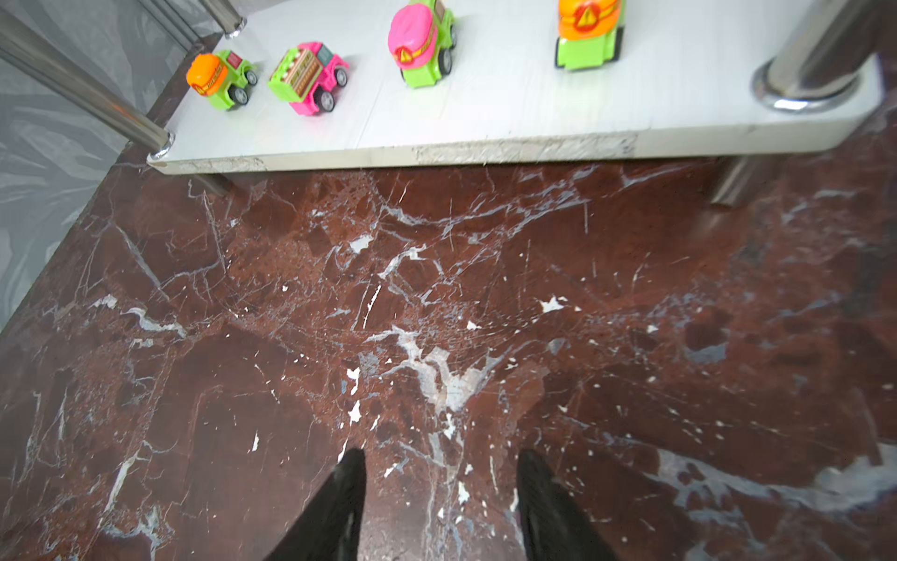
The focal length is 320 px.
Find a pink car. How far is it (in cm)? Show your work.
Location: (309, 73)
Edge pixels: (291, 104), (332, 53)
Size in the image = sqrt((332 - 291)**2 + (104 - 53)**2) = 65 px
Real size ~ 4.6 cm
Distance from the camera = focal length * real size / size in the image = 320 * 4.6 / 65 = 22.6 cm
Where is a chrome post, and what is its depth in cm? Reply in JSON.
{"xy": [808, 80], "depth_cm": 11.5}
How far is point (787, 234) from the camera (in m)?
0.163
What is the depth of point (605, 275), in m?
0.187
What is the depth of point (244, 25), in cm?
35.7
